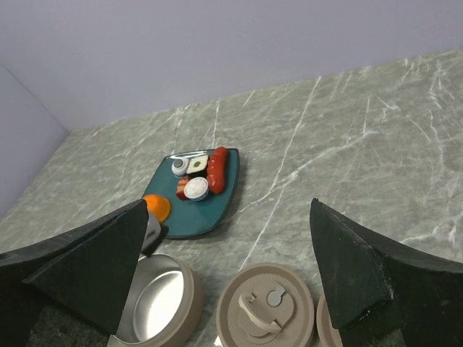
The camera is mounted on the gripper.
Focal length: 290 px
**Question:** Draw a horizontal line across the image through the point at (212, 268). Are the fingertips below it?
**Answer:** No.

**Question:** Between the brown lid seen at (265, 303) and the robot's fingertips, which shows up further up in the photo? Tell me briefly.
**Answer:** In the photo, the robot's fingertips appear further up.

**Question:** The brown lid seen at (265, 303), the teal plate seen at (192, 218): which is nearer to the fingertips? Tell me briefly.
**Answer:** The answer is the brown lid.

